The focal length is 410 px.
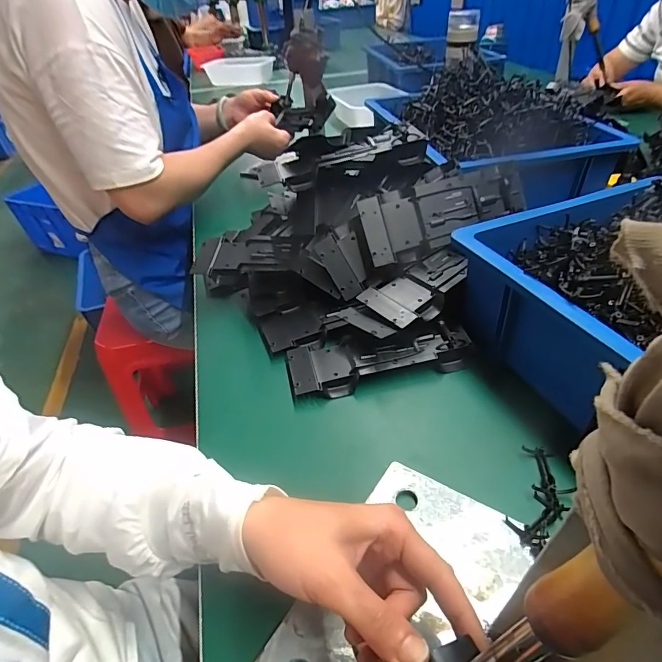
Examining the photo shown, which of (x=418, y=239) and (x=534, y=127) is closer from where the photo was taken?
(x=418, y=239)

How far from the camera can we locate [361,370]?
0.42 m

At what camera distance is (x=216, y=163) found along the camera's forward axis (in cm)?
81.5

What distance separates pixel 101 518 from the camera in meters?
0.30

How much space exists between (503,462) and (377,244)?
0.27 m

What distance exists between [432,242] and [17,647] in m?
0.47

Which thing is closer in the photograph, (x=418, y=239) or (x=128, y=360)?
(x=418, y=239)

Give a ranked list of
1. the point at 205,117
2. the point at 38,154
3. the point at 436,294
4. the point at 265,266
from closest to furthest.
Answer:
the point at 436,294, the point at 265,266, the point at 38,154, the point at 205,117

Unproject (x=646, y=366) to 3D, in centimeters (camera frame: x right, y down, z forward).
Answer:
(7.5, 0.9, 9.1)

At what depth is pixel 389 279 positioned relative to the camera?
0.49 metres

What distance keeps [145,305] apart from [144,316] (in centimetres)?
2.7

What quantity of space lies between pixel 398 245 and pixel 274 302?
0.17 m

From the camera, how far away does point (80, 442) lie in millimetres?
335

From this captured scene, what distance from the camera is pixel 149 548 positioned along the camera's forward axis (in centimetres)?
28.2

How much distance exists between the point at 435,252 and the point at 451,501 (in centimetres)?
29.0

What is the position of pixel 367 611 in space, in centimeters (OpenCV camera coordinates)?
(1.8, 13.9, 18.5)

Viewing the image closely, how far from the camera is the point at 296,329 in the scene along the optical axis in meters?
0.50

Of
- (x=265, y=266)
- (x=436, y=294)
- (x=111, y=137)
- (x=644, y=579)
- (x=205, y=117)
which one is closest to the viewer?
(x=644, y=579)

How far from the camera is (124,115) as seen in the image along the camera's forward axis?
0.69 m

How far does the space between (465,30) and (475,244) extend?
848 millimetres

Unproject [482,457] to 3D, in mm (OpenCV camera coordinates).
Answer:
(140, 117, 354)

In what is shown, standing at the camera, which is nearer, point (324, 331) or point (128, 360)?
point (324, 331)

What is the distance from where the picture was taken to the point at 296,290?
1.756ft
